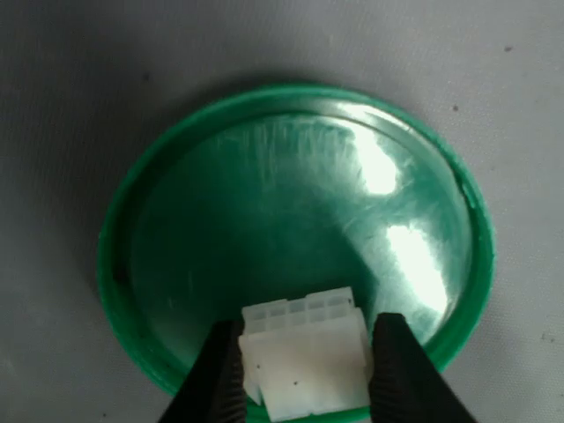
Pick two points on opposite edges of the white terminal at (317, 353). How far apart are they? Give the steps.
Physical size ~ 2.7 cm
Opposite edges: (244, 365), (369, 346)
Size in the image = sqrt((369 - 244)**2 + (365 - 346)**2) = 126 px
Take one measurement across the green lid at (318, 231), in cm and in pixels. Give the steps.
Physical size ~ 8.6 cm
Opposite edges: (98, 251), (489, 216)
Size in the image = sqrt((489 - 98)**2 + (251 - 216)**2) = 393 px
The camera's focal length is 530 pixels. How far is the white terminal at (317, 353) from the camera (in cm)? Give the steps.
Depth = focal length * physical size / size in the image = 530 * 2.7 / 126 = 11.4 cm
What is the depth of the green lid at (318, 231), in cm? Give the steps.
Depth = focal length * physical size / size in the image = 530 * 8.6 / 393 = 11.6 cm
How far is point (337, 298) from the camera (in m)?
0.119
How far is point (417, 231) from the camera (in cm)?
11.9
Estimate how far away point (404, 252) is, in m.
0.121
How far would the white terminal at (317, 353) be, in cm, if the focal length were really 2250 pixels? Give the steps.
Depth = focal length * physical size / size in the image = 2250 * 2.7 / 126 = 48.2 cm
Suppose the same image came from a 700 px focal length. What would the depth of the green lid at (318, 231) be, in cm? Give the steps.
Depth = focal length * physical size / size in the image = 700 * 8.6 / 393 = 15.3 cm
